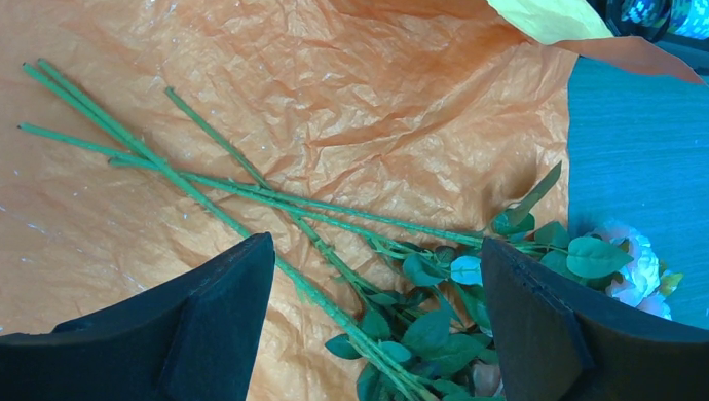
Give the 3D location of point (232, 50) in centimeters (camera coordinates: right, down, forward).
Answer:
(-8.4, -10.3, 30.9)

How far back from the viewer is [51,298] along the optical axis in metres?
0.28

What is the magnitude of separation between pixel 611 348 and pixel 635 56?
19.9 cm

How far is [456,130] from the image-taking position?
367 millimetres

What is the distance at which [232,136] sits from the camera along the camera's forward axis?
31.4 cm

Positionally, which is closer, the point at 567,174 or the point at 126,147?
the point at 126,147

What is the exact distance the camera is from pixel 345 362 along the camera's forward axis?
350 millimetres

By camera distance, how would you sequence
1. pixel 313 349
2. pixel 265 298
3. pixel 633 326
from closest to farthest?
pixel 633 326 → pixel 265 298 → pixel 313 349

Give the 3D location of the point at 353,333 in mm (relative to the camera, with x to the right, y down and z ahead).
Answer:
(0, 99, 334)

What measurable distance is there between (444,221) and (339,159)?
10.4 centimetres

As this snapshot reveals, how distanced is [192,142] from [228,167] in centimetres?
2.8

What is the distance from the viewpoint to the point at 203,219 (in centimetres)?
30.7

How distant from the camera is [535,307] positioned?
9.4 cm

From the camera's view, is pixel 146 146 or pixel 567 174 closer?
pixel 146 146

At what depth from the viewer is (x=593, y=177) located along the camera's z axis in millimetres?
417

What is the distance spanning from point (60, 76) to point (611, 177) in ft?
1.52

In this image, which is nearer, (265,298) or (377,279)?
(265,298)

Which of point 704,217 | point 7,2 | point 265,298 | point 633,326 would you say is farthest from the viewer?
point 704,217

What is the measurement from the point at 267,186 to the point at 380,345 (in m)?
0.14

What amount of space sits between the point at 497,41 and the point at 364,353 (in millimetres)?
267

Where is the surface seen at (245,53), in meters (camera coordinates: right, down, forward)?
(-0.076, -0.102, 0.312)

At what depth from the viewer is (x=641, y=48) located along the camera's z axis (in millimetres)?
205

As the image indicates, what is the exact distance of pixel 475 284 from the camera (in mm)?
350
